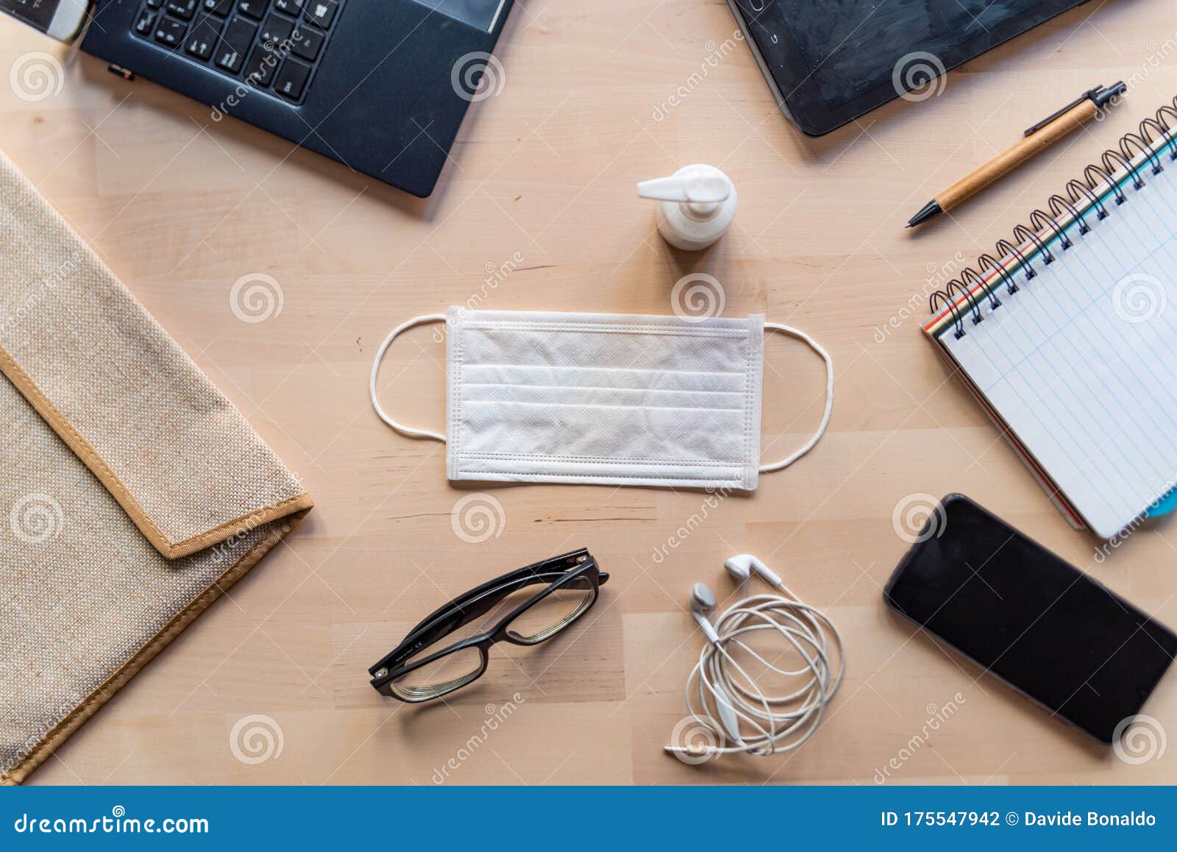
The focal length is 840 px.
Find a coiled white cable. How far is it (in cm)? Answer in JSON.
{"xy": [741, 694], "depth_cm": 47.2}
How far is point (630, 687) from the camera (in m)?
0.47
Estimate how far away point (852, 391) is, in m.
0.47
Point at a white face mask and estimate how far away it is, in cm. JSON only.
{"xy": [602, 399], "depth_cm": 46.8}
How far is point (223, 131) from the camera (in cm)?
46.3
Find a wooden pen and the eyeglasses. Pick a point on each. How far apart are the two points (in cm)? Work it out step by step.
Wooden pen: at (1021, 151), depth: about 46.0 cm
Eyeglasses: at (515, 628), depth: about 47.6 cm
Gap in the image plane: about 38.3 cm
Depth gap = 47.6 - 46.0 = 1.6 cm
Distance = sqrt(gap in the image plane^2 + depth gap^2) = sqrt(38.3^2 + 1.6^2) = 38.3 cm
